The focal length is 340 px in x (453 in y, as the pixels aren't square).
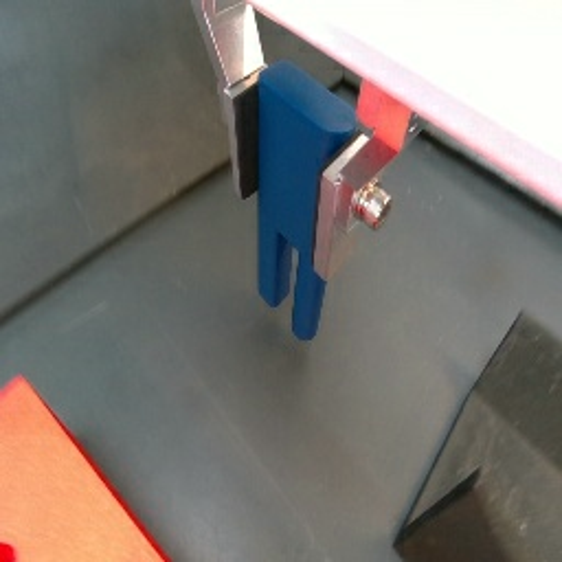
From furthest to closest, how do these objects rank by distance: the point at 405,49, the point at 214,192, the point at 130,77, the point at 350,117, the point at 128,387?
the point at 214,192, the point at 130,77, the point at 128,387, the point at 350,117, the point at 405,49

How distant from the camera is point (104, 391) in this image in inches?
7.21

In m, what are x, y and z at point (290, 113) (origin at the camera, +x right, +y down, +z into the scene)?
(0.005, -0.042, 0.113)

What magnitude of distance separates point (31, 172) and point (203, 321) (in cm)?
12.1

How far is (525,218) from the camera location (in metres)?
0.262

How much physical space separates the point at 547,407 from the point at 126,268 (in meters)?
0.244

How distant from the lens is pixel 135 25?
0.229 metres

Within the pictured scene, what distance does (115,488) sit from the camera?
161 mm

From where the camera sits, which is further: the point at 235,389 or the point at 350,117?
the point at 235,389

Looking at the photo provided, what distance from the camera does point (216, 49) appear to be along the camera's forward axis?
4.47 inches

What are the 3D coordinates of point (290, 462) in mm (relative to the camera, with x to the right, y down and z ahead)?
(8, 68, 170)

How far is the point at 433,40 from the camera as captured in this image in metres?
0.066

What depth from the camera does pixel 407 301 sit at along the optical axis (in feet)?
0.721

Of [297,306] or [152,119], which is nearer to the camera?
[297,306]

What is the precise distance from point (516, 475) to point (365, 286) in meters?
0.108

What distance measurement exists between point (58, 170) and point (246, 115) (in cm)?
14.8

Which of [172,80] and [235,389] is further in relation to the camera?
[172,80]

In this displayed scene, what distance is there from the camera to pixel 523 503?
0.518 ft

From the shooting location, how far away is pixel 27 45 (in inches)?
7.79

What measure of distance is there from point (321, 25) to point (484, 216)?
233 mm

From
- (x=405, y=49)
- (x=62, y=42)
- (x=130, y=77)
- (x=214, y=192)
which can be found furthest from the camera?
(x=214, y=192)

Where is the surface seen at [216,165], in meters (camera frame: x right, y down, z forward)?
(-0.045, -0.067, 0.265)

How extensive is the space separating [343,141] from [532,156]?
0.180ft
